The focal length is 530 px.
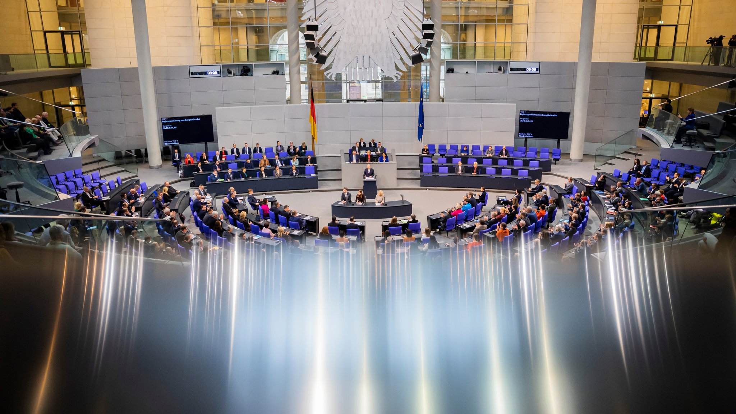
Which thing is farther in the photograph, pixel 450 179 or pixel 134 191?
pixel 450 179

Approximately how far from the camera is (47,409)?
4254 millimetres

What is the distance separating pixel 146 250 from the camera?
7.01m

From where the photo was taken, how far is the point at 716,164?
9.60 meters

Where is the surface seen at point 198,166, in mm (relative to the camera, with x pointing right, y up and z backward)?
(-5924, 1407, -18359)

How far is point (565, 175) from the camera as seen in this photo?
19.0 meters

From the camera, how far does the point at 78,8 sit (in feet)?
74.9

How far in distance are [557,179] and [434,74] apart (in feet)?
21.9

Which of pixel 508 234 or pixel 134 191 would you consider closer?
pixel 508 234

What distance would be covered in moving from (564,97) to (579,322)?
18.5 m

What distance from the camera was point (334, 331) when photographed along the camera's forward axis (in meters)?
5.35

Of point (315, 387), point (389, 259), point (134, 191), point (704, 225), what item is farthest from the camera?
point (134, 191)

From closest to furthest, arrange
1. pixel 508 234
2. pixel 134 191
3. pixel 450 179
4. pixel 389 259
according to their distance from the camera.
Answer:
1. pixel 389 259
2. pixel 508 234
3. pixel 134 191
4. pixel 450 179

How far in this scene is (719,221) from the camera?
5816mm

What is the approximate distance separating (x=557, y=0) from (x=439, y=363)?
2207 centimetres

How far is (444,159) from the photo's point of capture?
19.4 m

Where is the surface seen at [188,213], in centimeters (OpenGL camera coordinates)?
(-547, -19, -1603)

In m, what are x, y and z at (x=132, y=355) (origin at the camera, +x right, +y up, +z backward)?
(-2.21, -1.39, -4.92)

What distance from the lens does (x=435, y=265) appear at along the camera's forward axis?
720 centimetres

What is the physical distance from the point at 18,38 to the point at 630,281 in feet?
75.8

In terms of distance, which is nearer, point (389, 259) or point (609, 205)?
point (389, 259)

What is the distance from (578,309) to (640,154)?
704 inches

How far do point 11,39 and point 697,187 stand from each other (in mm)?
22815
